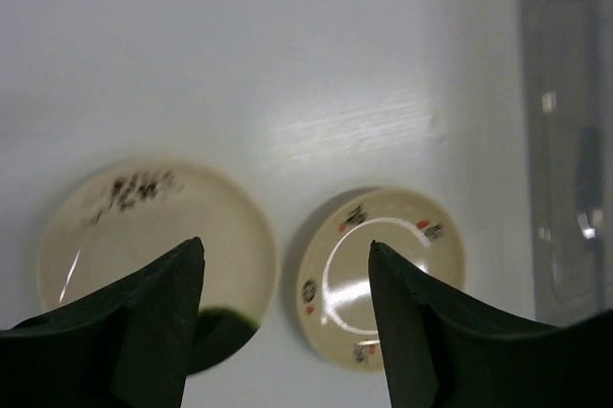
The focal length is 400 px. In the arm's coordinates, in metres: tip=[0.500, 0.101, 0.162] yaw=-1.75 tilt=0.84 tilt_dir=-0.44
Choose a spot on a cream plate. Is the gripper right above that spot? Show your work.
Cream plate: pixel (405, 220)
Spot straight below the gripper: (242, 214)
Offset right in the picture ~ 0.134 m
Offset up in the picture ~ -0.010 m
Picture right, in the arm's axes = (cos(yaw), sin(yaw)) = (cos(-1.75), sin(-1.75)) = (-0.178, -0.984)
Picture up, in the arm's axes = (-sin(yaw), cos(yaw)) = (0.984, -0.178)
Move = offset right * picture right + offset up * picture up = 0.134 * (-0.178, -0.984) + (-0.010) * (0.984, -0.178) = (-0.034, -0.130) m
Target = tip + move = (0.500, 0.101) + (-0.034, -0.130) = (0.466, -0.029) m
Distance to move = sqrt((-0.034)**2 + (-0.130)**2) = 0.134 m
Lined up (within 0.02 m)? 0.134 >= 0.02, so no
